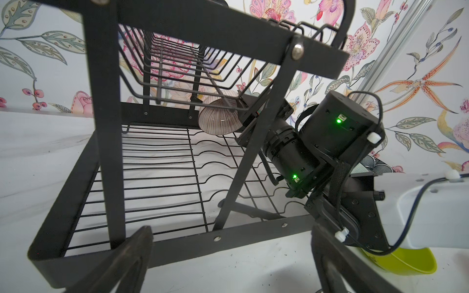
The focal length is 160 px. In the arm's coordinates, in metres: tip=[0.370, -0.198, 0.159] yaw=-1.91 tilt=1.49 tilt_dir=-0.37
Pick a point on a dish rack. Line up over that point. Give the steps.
Dish rack: at (155, 173)
Spot straight below the gripper: below the image
Error right in the image ≈ -0.102 m
Error up in the image ≈ 0.174 m
Image right, in the arm's axes = (cos(yaw), sin(yaw)) = (cos(-1.91), sin(-1.91)) = (-0.333, -0.943)
Image up, in the arm's axes = (-sin(yaw), cos(yaw)) = (0.943, -0.333)
Move = error right * image right + error up * image up = -0.102 * (-0.333, -0.943) + 0.174 * (0.943, -0.333) = (0.198, 0.038) m
New position = tip + move = (0.370, -0.198) + (0.198, 0.038) = (0.568, -0.160) m
Length of the move = sqrt(0.198^2 + 0.038^2) = 0.202 m
Lined up to begin with (within 0.02 m)? 0.202 >= 0.02, so no
